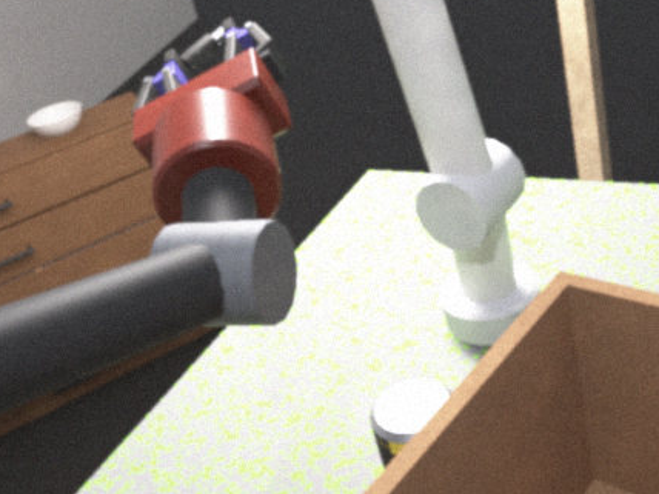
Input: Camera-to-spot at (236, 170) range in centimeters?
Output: ~53.1 centimeters
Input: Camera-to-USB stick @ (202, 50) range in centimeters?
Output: ~68.4 centimeters
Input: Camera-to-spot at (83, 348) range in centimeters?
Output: ~39.7 centimeters
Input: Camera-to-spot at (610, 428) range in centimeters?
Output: ~60.0 centimeters
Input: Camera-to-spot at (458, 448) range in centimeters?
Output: ~49.4 centimeters
